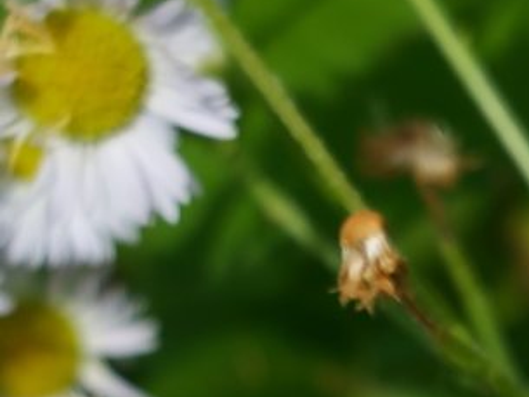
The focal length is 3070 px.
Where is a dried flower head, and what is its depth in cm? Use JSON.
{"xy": [415, 155], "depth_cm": 19.4}
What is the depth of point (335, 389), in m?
0.240
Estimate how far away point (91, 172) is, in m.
0.190
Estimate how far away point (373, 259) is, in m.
0.162
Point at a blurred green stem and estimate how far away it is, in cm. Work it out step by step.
Position in the image: (465, 279)
Edge pixels: (417, 181), (507, 370)
Apparent size = sqrt((507 - 417)^2 + (370 - 181)^2) = 209 px
Real size: about 1.3 cm
Distance from the camera = focal length * real size / apparent size = 3070 * 1.3 / 209 = 19.1 cm
